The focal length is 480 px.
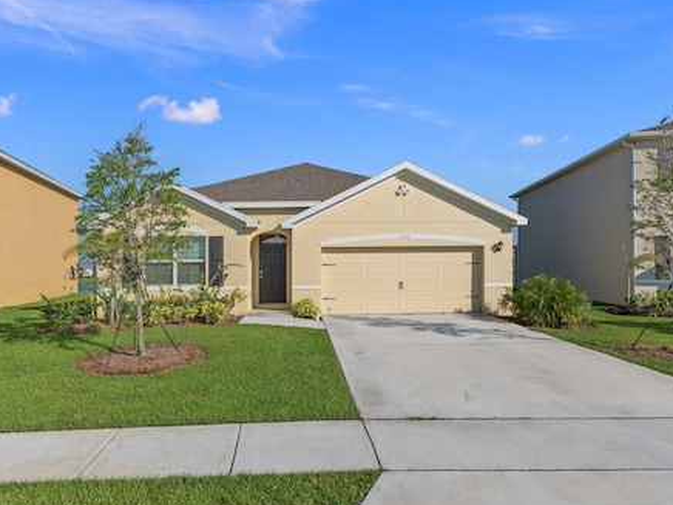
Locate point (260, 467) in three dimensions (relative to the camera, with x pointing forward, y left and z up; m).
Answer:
(4.19, 0.67, -1.86)

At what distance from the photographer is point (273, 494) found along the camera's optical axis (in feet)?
12.2

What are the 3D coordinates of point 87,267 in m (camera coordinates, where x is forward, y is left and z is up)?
(9.57, 5.14, -0.32)

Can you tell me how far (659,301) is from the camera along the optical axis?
48.7 ft

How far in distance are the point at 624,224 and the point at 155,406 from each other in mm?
15651

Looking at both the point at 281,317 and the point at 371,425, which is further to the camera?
the point at 281,317

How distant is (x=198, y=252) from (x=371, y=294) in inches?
210

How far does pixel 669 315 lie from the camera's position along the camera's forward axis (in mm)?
14578

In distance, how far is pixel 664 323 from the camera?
13.1 m

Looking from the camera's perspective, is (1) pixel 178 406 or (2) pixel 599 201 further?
(2) pixel 599 201

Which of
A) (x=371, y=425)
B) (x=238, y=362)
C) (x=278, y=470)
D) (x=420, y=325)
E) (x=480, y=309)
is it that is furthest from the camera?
(x=480, y=309)

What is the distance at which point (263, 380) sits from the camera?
6.90 metres

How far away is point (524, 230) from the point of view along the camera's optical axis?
24.4 metres

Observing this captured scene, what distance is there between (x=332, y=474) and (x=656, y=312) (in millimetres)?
14166

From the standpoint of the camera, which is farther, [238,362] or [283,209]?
[283,209]

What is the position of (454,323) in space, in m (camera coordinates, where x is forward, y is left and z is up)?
(12.61, -3.01, -1.82)

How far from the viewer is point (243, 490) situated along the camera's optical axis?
376cm

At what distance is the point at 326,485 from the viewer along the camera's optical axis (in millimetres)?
3857

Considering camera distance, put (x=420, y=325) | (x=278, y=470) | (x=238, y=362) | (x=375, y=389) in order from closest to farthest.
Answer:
(x=278, y=470) < (x=375, y=389) < (x=238, y=362) < (x=420, y=325)

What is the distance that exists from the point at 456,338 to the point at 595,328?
4222mm

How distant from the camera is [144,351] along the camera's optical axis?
27.5ft

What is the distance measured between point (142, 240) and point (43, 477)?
480cm

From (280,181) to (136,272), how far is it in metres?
10.8
